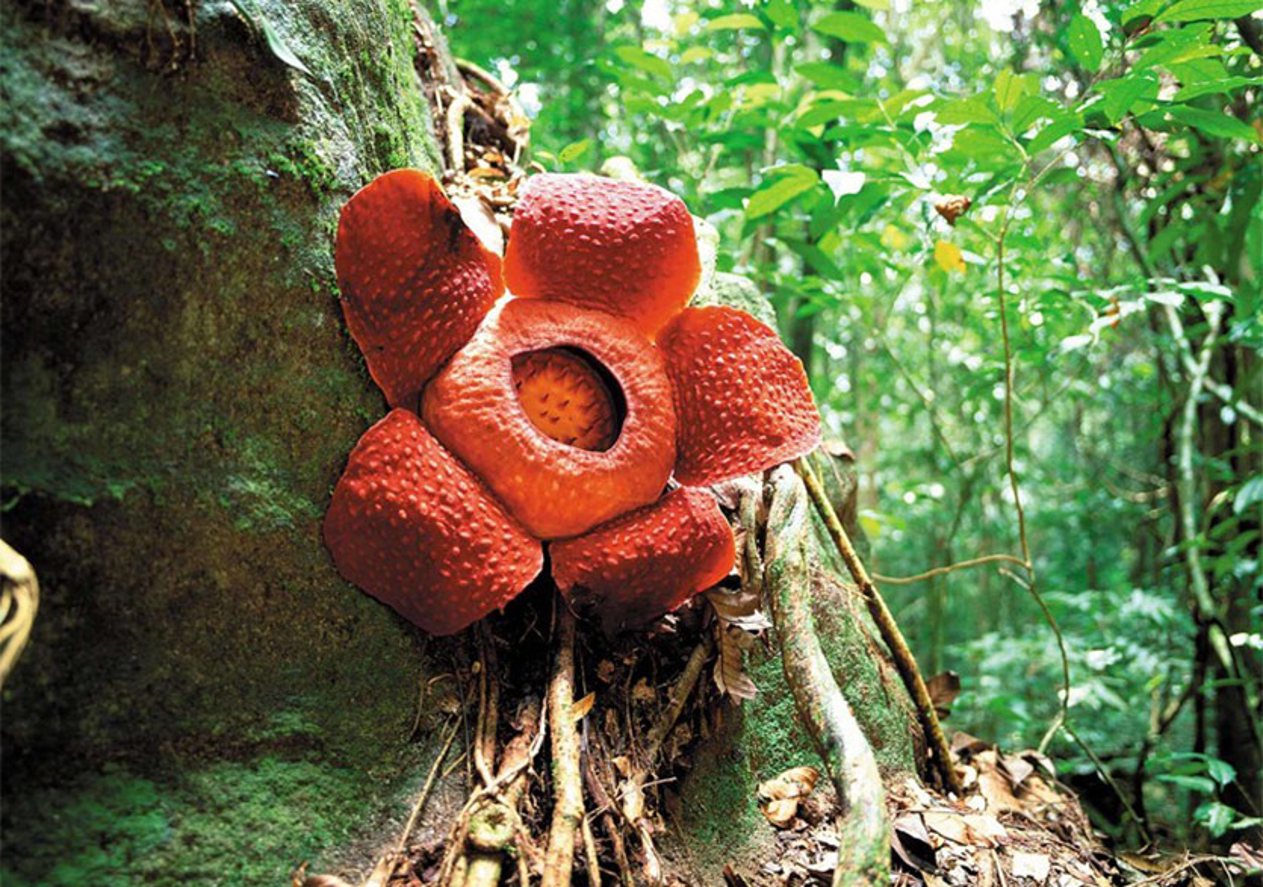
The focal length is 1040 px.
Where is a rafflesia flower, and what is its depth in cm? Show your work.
Position in the image: (546, 401)
Endpoints: (342, 301), (760, 469)
Size in the image = √((760 − 342)² + (469 − 301)²) = 450 px
Real size ≈ 49.0 cm
Distance from the camera = focal length × real size ÷ size in the image = 1040 × 49.0 ÷ 450 = 113.2 cm
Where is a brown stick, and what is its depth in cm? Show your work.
Position in the image: (822, 690)
Endpoints: (773, 473), (873, 884)
Size in the image = √((873 − 773)² + (884 − 473)²) = 423 px
Real size ≈ 47.5 cm
Distance from the camera = focal length × real size ÷ size in the image = 1040 × 47.5 ÷ 423 = 116.8 cm
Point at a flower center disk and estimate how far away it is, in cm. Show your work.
Position in the image: (567, 397)
Endpoints: (518, 354), (616, 439)
Size in the image = √((616 − 518)² + (439 − 354)²) = 130 px
Real size ≈ 14.7 cm
Distance from the camera = focal length × real size ÷ size in the image = 1040 × 14.7 ÷ 130 = 117.6 cm
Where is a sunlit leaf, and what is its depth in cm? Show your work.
Position in the image: (1177, 47)
Endpoints: (1133, 65), (1209, 35)
Size in the image = √((1209 − 1133)² + (65 − 35)²) = 82 px
Real size ≈ 10.6 cm
Distance from the camera = focal length × real size ÷ size in the image = 1040 × 10.6 ÷ 82 = 134.4 cm
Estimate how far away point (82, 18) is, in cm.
92.5
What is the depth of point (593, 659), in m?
1.219
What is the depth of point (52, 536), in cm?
91.6
